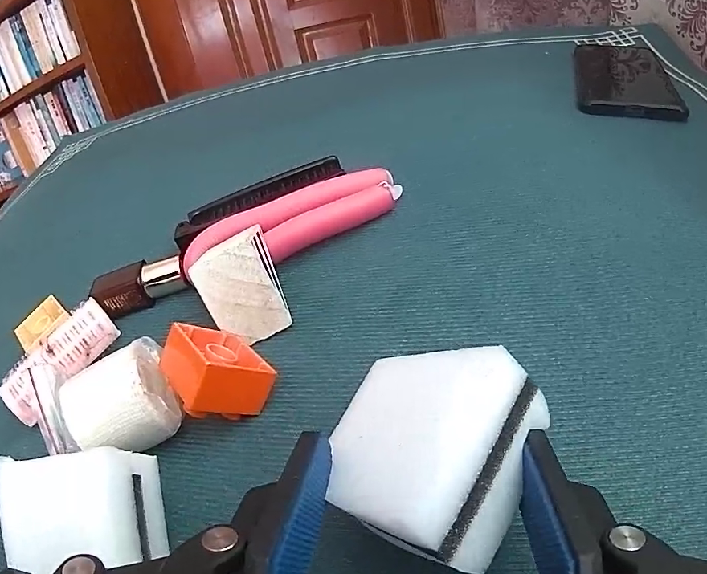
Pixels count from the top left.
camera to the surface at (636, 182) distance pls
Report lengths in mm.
224 millimeters
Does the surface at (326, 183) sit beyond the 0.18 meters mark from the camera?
Yep
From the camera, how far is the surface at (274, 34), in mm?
1098 millimeters
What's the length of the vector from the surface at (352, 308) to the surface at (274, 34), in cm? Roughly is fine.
111 centimeters
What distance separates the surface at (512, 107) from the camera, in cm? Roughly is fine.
32 centimeters
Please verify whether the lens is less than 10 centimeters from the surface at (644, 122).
Nope
